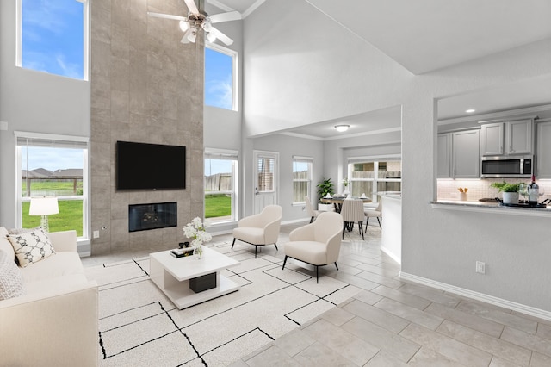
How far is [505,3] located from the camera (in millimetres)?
1945

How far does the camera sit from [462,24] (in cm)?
223

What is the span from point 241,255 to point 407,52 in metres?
3.80

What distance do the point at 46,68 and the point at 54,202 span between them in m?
2.29

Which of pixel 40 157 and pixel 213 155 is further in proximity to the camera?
pixel 213 155

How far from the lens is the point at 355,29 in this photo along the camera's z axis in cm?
232

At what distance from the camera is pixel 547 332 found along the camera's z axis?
7.75 ft

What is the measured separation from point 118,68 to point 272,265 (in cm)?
451

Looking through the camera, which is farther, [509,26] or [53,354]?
[509,26]

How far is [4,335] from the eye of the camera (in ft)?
4.84

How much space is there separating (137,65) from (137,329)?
472cm

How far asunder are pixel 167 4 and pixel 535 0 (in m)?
5.99

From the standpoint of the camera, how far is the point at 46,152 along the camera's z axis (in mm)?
4387

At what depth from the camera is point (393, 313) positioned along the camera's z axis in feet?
8.79

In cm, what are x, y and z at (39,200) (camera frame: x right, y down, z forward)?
(-336, 24, 376)

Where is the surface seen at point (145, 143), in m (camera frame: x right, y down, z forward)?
(-2.56, -0.79, 5.23)

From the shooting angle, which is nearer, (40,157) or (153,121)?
(40,157)

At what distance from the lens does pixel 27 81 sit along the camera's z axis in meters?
4.15

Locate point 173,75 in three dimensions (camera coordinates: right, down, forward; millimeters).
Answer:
(-2144, -2271, 5562)

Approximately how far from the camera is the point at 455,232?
3.13 m

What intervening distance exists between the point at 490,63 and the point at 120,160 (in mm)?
5628

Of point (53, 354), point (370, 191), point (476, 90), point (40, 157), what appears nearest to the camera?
point (53, 354)

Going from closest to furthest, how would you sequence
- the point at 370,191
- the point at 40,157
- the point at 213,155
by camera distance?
the point at 40,157, the point at 213,155, the point at 370,191
